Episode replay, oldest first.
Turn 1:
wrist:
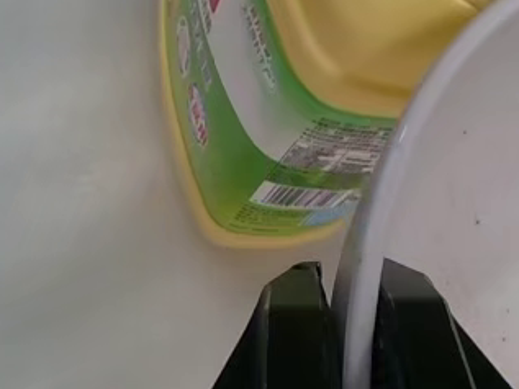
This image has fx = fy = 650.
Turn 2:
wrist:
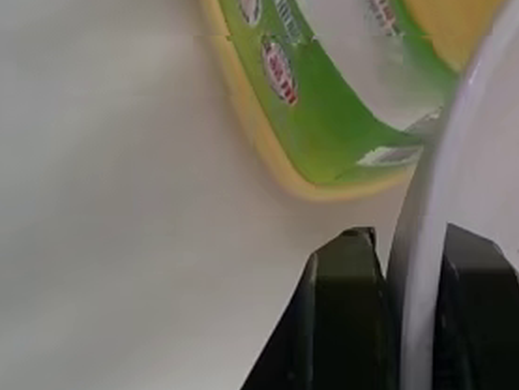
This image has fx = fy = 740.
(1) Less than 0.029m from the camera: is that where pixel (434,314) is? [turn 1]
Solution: no
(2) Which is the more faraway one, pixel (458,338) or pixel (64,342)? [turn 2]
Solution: pixel (64,342)
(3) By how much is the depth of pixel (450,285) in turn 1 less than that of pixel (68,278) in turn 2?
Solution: 0.140m
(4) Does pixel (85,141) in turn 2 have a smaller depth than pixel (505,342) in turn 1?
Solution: no
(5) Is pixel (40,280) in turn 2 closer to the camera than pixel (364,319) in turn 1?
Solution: no
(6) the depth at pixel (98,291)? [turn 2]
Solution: about 0.259m
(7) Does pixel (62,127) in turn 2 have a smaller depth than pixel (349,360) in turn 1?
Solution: no
